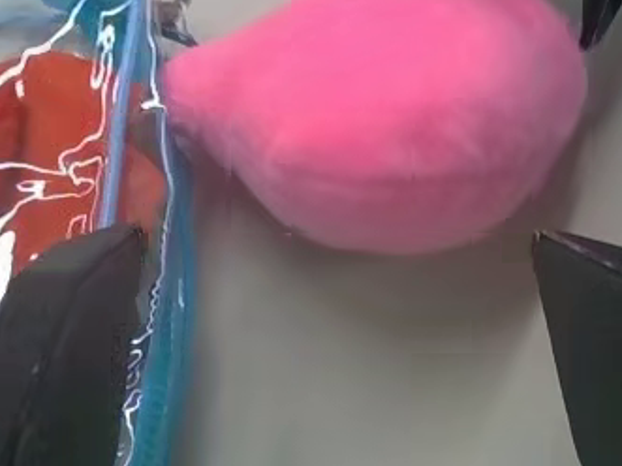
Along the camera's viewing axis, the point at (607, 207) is 207 mm out.
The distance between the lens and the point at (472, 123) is 149 mm.
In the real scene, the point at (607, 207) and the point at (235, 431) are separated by 118 mm, point to point.
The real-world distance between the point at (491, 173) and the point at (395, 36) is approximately 37 mm.
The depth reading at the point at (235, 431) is 174 mm.
